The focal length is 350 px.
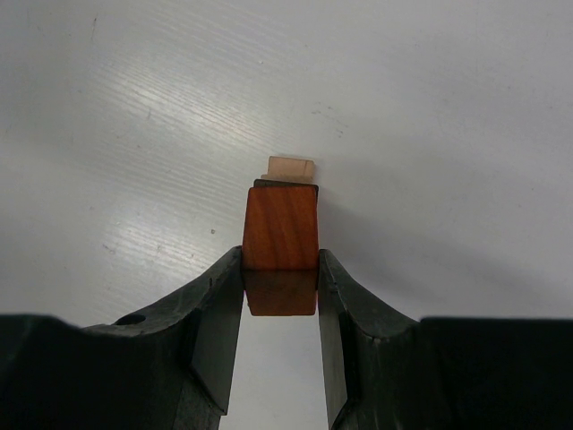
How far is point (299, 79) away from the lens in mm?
242

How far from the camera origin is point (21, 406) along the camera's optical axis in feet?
0.111

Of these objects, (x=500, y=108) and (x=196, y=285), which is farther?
(x=500, y=108)

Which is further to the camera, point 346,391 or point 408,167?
point 408,167

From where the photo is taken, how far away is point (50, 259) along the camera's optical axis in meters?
0.252

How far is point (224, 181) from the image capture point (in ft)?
0.813

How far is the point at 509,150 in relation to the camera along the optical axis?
247 mm

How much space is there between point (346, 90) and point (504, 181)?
0.427 ft

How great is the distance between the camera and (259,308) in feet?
0.511

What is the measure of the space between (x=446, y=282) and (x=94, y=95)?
28.3cm

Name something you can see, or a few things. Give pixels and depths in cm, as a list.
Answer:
- small reddish-brown wooden block (280, 229): 14.0 cm

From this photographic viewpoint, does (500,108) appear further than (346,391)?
Yes

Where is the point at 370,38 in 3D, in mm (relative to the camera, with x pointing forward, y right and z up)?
(240, 52, 120)

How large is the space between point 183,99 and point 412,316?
225 millimetres

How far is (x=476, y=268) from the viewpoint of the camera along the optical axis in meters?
0.254

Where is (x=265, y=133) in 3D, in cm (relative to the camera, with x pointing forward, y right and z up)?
(24.5, -2.0, 5.6)

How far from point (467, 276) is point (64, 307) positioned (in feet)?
0.967

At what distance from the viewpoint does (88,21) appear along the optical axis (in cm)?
23.8
